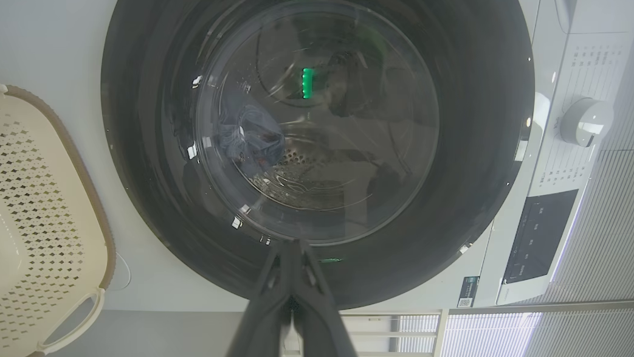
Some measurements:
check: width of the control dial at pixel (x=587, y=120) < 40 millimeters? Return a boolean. False
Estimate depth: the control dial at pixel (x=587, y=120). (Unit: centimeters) 32.8 centimeters
